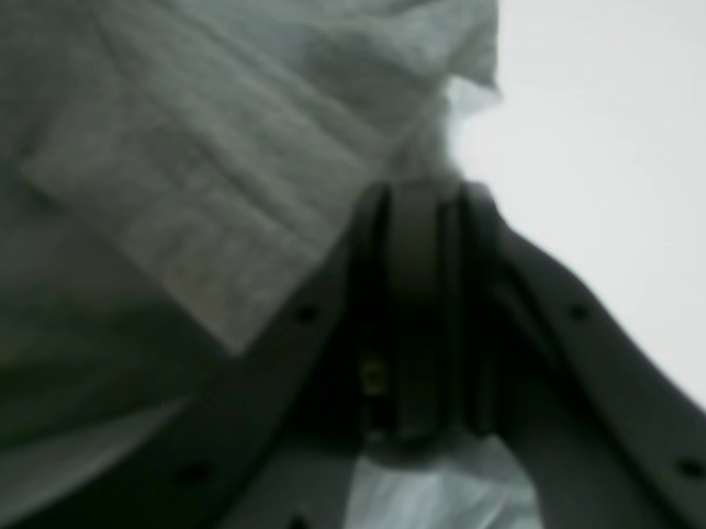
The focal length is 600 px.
From the camera's point of view, is the point at (613, 340) or the point at (615, 17) farther away?

point at (615, 17)

the point at (605, 457) further than 10 cm from cam
Answer yes or no.

no

The point at (605, 457) from the point at (615, 17), distance in centimetres? No need to be exact. Number only.

19

